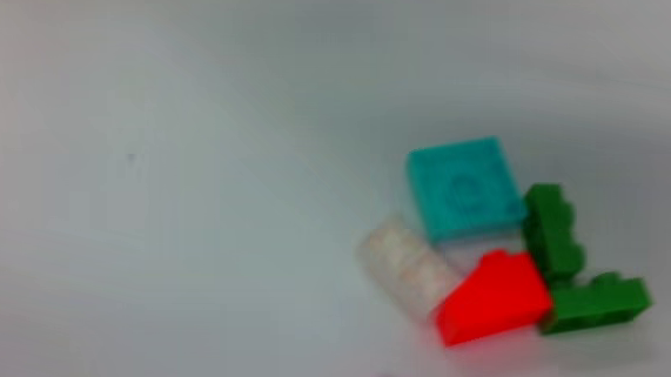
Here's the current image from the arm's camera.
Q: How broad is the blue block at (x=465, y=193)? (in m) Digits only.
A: 0.03
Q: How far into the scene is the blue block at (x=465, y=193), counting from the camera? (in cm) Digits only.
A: 24
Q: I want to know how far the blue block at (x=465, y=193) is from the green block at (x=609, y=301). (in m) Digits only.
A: 0.05
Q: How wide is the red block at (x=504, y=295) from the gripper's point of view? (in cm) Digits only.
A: 2
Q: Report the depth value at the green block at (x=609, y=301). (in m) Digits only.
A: 0.22
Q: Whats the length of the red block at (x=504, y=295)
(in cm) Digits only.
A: 3
